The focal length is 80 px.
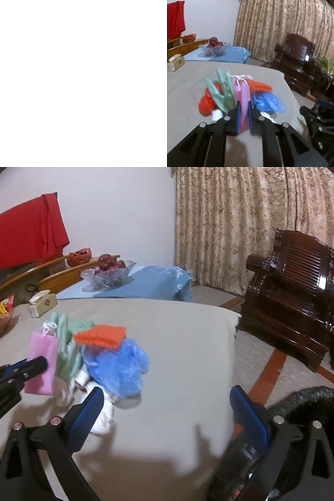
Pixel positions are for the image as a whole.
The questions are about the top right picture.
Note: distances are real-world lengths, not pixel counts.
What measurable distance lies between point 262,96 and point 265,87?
0.025m

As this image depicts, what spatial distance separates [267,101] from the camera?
0.195m

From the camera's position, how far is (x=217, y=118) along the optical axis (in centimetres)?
15.9

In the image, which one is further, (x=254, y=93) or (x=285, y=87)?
(x=285, y=87)

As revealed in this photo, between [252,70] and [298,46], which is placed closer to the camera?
[252,70]

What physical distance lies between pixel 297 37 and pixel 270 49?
2.640ft

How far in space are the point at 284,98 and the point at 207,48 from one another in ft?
1.846

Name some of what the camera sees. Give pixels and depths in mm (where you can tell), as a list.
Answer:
- plant (329,66)
- red plastic bag (205,104): 162 mm
- pink face mask (242,94): 116 mm
- grey table (172,102)
- orange foam net (259,84)
- tissue box (175,63)

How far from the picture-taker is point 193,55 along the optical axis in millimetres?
539

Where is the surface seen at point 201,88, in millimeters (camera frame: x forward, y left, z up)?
(256, 183, -17)

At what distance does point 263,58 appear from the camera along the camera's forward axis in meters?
2.153

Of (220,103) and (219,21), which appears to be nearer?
(220,103)

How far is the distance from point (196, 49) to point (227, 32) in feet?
4.212

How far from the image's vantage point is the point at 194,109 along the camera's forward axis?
0.585 feet

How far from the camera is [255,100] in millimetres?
196

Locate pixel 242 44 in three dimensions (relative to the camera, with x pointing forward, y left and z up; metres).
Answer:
(2.221, 0.237, 1.186)

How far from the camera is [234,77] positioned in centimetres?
14.7

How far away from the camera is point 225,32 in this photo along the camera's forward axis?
1.804 m
